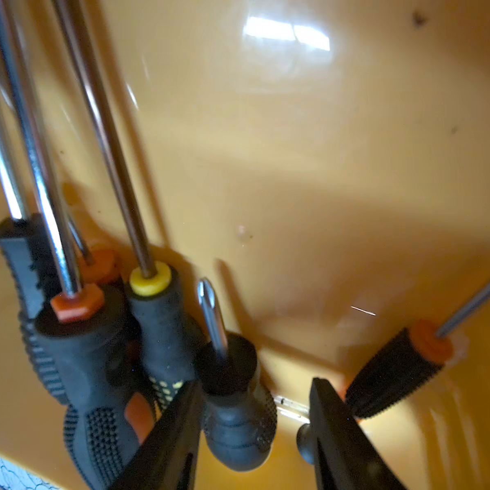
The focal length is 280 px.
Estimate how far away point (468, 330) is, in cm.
7.9
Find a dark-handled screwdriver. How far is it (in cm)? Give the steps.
Location: (238, 419)
Edges: (198, 378), (260, 370)
Size in the image = √((260 - 198)² + (378 - 370)²) = 63 px
True size ≈ 2.3 cm
Depth = focal length · true size / size in the image = 280 · 2.3 / 63 = 10.2 cm
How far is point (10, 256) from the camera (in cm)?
8.0
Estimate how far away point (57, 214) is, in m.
0.075
